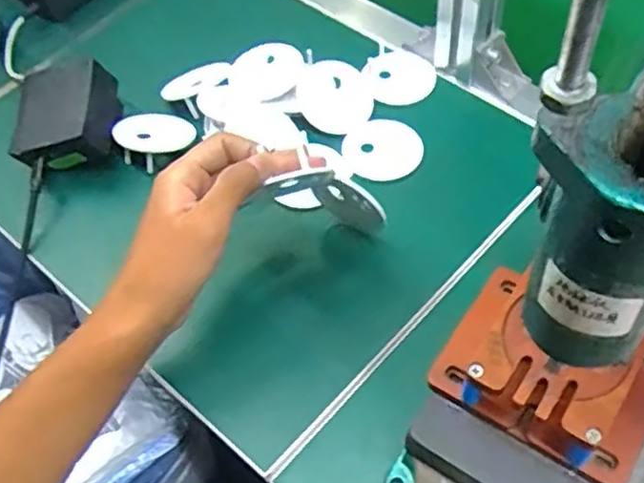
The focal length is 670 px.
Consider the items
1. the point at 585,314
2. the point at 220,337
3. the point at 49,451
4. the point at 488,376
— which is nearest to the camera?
the point at 585,314

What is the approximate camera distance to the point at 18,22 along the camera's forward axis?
62.1 centimetres

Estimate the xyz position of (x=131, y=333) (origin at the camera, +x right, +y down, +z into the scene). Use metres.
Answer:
(-0.108, 0.053, 0.391)

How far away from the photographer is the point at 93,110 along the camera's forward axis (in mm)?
523

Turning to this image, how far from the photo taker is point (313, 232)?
0.503 m

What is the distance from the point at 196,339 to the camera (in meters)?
0.485

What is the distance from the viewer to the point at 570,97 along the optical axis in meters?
0.166

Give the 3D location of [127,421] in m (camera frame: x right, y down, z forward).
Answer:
(-0.193, 0.181, 0.683)

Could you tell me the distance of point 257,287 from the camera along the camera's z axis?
0.489 metres

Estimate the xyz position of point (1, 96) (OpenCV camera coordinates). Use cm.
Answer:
(-26.8, -12.1, 59.6)

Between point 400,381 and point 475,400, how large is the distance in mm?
93

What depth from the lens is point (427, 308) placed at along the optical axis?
0.454 meters

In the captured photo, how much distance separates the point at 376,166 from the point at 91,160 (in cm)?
22.1

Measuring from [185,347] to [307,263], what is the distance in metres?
0.105

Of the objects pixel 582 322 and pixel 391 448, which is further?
pixel 391 448

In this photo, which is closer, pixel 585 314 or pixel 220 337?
pixel 585 314

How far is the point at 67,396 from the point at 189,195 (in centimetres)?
13.4

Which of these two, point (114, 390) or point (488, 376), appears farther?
point (114, 390)

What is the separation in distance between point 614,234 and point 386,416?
10.63 inches

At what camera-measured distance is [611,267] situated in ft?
0.628

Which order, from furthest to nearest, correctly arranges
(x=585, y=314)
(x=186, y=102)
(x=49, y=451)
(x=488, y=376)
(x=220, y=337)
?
(x=186, y=102) → (x=220, y=337) → (x=49, y=451) → (x=488, y=376) → (x=585, y=314)

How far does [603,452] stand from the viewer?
32.4cm

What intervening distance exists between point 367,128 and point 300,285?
148 millimetres
